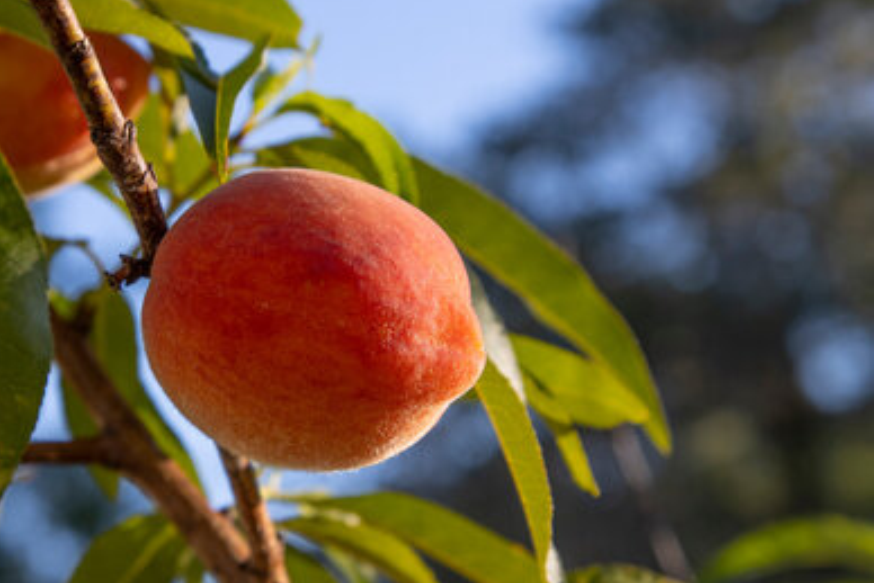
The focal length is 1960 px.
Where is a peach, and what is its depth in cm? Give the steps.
Position in the image: (309, 318)
Edge pixels: (152, 282), (480, 359)
Span in pixels = √((480 − 152)² + (359 − 282)²) = 337 px
Physical span ≈ 6.4 cm
Distance = focal length × physical span / span in pixels = 1960 × 6.4 / 337 = 37.2 cm
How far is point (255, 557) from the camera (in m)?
0.434
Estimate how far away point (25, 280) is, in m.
0.383
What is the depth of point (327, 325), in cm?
36.8
